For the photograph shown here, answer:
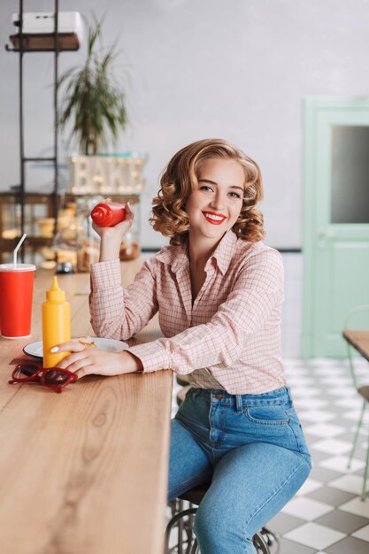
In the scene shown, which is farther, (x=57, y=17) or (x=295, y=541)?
(x=57, y=17)

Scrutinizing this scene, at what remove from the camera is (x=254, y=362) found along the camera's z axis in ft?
5.48

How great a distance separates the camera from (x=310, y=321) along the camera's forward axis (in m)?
5.77

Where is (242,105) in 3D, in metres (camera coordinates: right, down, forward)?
(0.48, -1.42, 5.60)

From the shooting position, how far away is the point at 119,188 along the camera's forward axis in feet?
12.3

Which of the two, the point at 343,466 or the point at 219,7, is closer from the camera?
the point at 343,466

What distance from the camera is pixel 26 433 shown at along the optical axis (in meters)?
1.05

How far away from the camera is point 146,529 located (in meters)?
0.73

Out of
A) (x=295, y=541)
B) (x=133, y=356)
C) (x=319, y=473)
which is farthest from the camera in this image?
(x=319, y=473)

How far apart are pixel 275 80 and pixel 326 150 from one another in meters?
0.72

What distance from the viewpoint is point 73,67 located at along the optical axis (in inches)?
218

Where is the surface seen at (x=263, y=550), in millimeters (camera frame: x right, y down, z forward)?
(184, 637, 1577)

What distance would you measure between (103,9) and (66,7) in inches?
11.6

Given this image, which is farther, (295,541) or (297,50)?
(297,50)

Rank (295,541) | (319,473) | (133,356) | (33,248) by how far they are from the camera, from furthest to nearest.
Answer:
1. (33,248)
2. (319,473)
3. (295,541)
4. (133,356)

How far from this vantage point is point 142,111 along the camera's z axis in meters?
5.61

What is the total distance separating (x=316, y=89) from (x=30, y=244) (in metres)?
2.66

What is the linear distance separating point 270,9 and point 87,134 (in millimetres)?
1995

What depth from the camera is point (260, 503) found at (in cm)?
143

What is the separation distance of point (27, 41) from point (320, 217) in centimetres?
277

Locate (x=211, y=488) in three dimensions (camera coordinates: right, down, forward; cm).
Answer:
(6, 45, 143)

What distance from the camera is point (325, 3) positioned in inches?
219

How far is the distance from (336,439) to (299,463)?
2.33m
